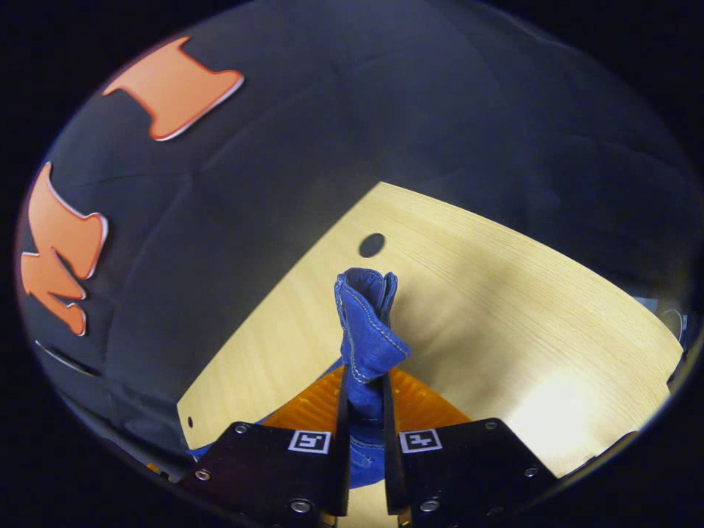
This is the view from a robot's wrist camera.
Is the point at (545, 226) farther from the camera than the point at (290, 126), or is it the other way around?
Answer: The point at (545, 226).
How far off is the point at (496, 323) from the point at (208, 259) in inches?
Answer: Approximately 18.2 in.
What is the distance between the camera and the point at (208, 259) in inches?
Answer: Approximately 14.9 in.
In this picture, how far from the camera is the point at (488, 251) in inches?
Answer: Approximately 10.7 in.
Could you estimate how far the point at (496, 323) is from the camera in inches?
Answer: Approximately 8.5 in.
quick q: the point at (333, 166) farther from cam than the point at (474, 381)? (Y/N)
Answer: Y.
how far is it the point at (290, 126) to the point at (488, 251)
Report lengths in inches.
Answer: Approximately 14.8 in.
